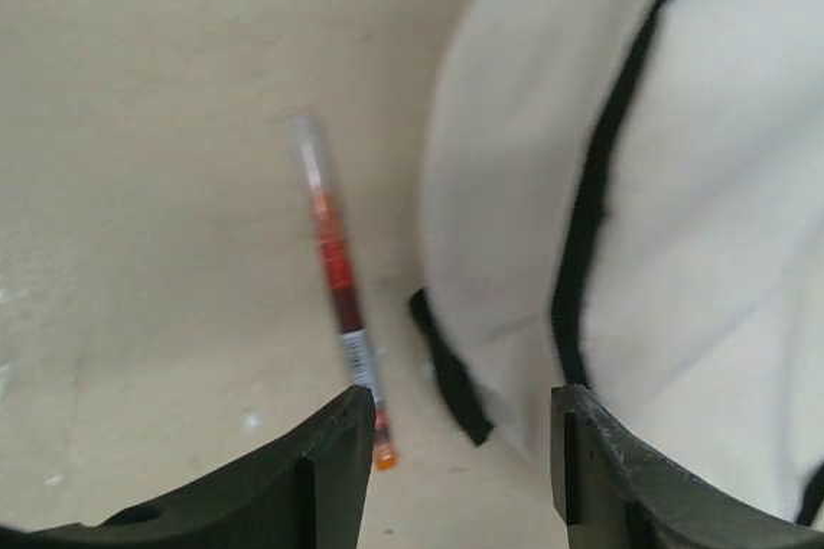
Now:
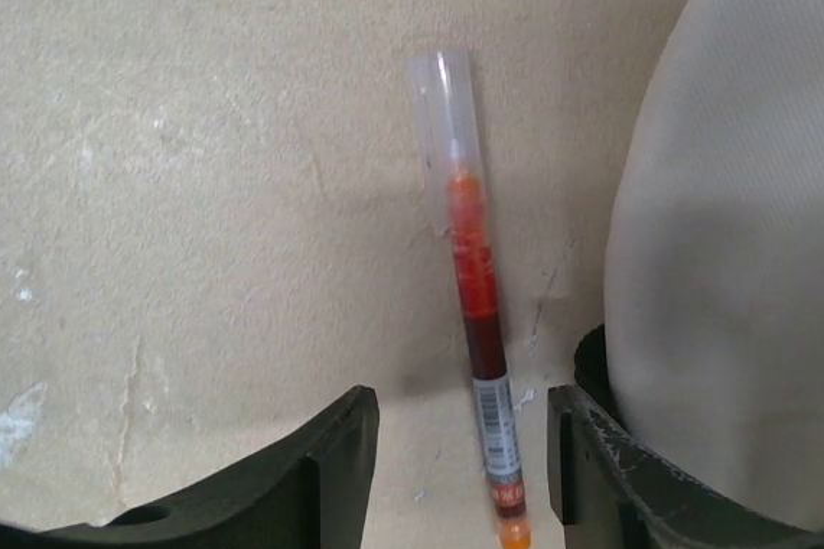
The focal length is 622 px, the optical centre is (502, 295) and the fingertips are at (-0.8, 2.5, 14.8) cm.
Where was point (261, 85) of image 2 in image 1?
[179, 142]
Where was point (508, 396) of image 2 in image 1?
[369, 343]
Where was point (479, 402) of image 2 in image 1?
[345, 349]
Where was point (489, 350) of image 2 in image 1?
[350, 311]
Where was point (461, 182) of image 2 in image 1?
[319, 198]
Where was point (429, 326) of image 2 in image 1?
[296, 294]
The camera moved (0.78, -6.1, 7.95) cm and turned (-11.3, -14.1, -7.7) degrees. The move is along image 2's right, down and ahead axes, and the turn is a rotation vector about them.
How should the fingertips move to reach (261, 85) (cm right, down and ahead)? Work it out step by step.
In image 1: (179, 142)
Lens distortion: small
Without the rotation = (179, 142) rotated by (11.3, 14.1, 7.7) degrees = (369, -9)
Shift in x = 369 - 261 = 108 px
Pixels from centre = 369 - 502 = -133 px
Depth = (focal length · move right - pixels from centre · move ahead) / shift = (622 · 0.78 - (-133) · 7.95) / 108 = (485.16 - (-1057.35)) / 108 = 1542.51 / 108 = 14.3 cm
Right of the camera = (x - centre x) · depth / focal length = (261 - 502) · 14.3 / 622 = -5.5 cm
Down from the camera = (y - centre y) · depth / focal length = (85 - 295) · 14.3 / 622 = -4.8 cm
Offset = (right, down, depth) - fingertips = (-5.5, -4.8, 14.3) - (-0.8, 2.5, 14.8) = (-4.7, -7.3, -0.5) cm
If I closed now, would that point be between the fingertips? no
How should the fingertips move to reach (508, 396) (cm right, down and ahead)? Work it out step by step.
In image 1: (369, 343)
Lens distortion: small
Without the rotation = (369, 343) rotated by (11.3, 14.1, 7.7) degrees = (527, 212)
Shift in y = 212 - 396 = -184 px
Pixels from centre = 212 - 295 = -83 px
Depth = (focal length · move down - pixels from centre · move ahead) / shift = (622 · (-6.1) - (-83) · 7.95) / (-184) = (-3794.2 - (-659.85)) / (-184) = -3134.35 / (-184) = 17.0 cm
Right of the camera = (x - centre x) · depth / focal length = (508 - 502) · 17.0 / 622 = 0.2 cm
Down from the camera = (y - centre y) · depth / focal length = (396 - 295) · 17.0 / 622 = 2.8 cm
Offset = (right, down, depth) - fingertips = (0.2, 2.8, 17.0) - (-0.8, 2.5, 14.8) = (1.0, 0.3, 2.2) cm
If I closed now, would that point be between the fingertips? maybe
